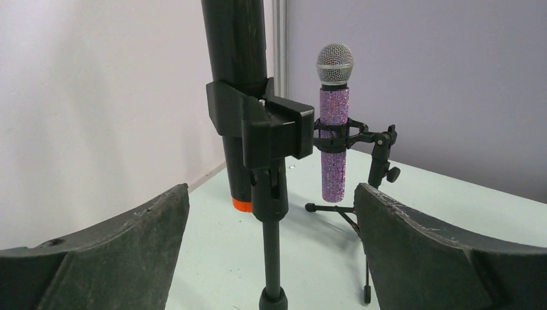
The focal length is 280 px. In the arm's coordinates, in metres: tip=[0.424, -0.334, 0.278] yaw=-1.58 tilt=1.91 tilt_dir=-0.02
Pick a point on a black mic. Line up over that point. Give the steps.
Black mic: at (234, 16)
Spot straight below the gripper: (272, 190)
Error right in the image ≈ -0.016 m
Error up in the image ≈ 0.039 m
Image right, in the arm's axes = (cos(yaw), sin(yaw)) = (cos(-1.58), sin(-1.58)) = (-0.009, -1.000)
Image up, in the arm's axes = (-sin(yaw), cos(yaw)) = (1.000, -0.009)
Move = error right · image right + error up · image up = -0.016 · (-0.009, -1.000) + 0.039 · (1.000, -0.009) = (0.039, 0.016) m
Goal = tip + move = (0.424, -0.334) + (0.039, 0.016) = (0.463, -0.318) m
Length of the move = √(0.039² + 0.016²) = 0.042 m
Lined up before the move (within 0.02 m)? 0.042 ≥ 0.02, so no
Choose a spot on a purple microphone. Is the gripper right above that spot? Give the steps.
Purple microphone: at (335, 58)
Spot straight below the gripper: (272, 190)
Error right in the image ≈ 0.081 m
Error up in the image ≈ 0.259 m
Image right, in the arm's axes = (cos(yaw), sin(yaw)) = (cos(-1.58), sin(-1.58)) = (-0.009, -1.000)
Image up, in the arm's axes = (-sin(yaw), cos(yaw)) = (1.000, -0.009)
Move = error right · image right + error up · image up = 0.081 · (-0.009, -1.000) + 0.259 · (1.000, -0.009) = (0.258, -0.083) m
Goal = tip + move = (0.424, -0.334) + (0.258, -0.083) = (0.682, -0.417) m
Length of the move = √(0.258² + (-0.083)²) = 0.271 m
Lined up (within 0.02 m)? 0.271 ≥ 0.02, so no
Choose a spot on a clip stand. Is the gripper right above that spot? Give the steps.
Clip stand: at (335, 144)
Spot straight below the gripper: (272, 190)
Error right in the image ≈ 0.085 m
Error up in the image ≈ 0.236 m
Image right, in the arm's axes = (cos(yaw), sin(yaw)) = (cos(-1.58), sin(-1.58)) = (-0.009, -1.000)
Image up, in the arm's axes = (-sin(yaw), cos(yaw)) = (1.000, -0.009)
Move = error right · image right + error up · image up = 0.085 · (-0.009, -1.000) + 0.236 · (1.000, -0.009) = (0.235, -0.087) m
Goal = tip + move = (0.424, -0.334) + (0.235, -0.087) = (0.659, -0.421) m
Length of the move = √(0.235² + (-0.087)²) = 0.251 m
Lined up (within 0.02 m)? 0.251 ≥ 0.02, so no
